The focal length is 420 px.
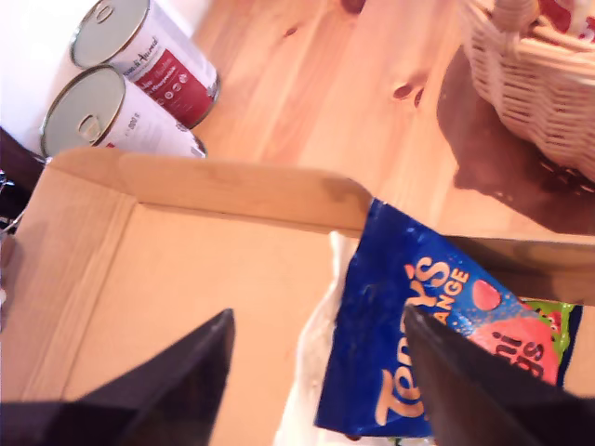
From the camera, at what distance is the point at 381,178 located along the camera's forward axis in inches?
13.95

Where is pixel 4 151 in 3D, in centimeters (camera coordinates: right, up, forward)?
(-22.7, 5.8, 31.9)

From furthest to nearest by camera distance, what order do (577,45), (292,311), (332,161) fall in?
(332,161) > (292,311) > (577,45)

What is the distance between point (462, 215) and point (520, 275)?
2.40 inches

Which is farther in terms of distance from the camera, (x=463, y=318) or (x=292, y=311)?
(x=292, y=311)

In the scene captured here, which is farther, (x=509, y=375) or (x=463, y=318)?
(x=463, y=318)

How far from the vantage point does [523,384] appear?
83mm

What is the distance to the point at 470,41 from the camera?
261 mm

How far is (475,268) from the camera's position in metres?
0.222

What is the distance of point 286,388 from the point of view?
0.272 metres

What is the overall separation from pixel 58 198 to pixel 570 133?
37.1 cm

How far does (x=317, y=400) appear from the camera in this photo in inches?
7.82

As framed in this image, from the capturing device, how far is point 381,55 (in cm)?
40.3

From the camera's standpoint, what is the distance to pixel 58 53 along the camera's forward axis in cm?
42.1

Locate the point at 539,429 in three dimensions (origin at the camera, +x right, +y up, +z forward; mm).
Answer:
(37, -32, 67)

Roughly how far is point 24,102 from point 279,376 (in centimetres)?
35.7

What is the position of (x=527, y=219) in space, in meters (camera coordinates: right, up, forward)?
(0.155, 0.006, 0.293)

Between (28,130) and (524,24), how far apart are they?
42.9 centimetres

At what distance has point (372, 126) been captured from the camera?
1.239 ft

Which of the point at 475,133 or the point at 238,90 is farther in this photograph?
the point at 238,90

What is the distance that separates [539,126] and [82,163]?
331 mm

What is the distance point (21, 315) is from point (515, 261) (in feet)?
1.234

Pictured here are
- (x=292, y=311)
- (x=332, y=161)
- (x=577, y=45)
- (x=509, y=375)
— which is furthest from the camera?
(x=332, y=161)
